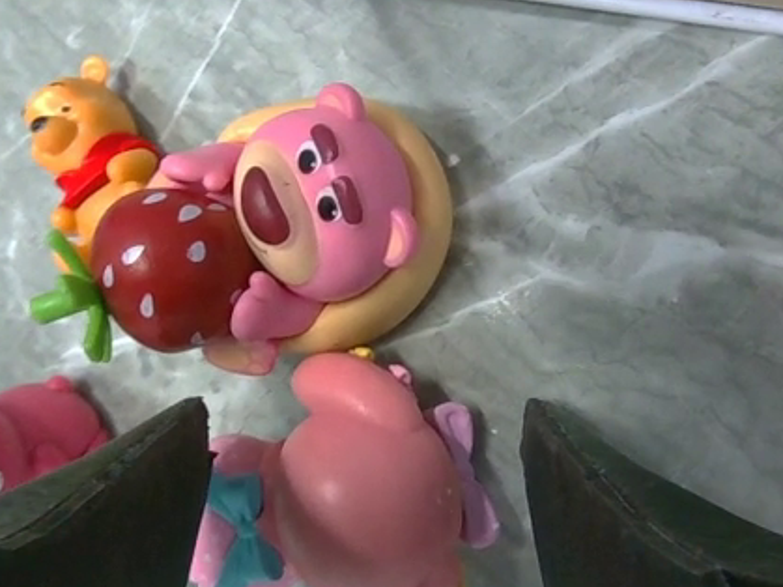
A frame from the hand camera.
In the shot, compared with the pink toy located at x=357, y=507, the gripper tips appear higher.
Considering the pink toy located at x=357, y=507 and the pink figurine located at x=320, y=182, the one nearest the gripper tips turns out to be the pink toy.
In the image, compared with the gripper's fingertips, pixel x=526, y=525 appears lower.
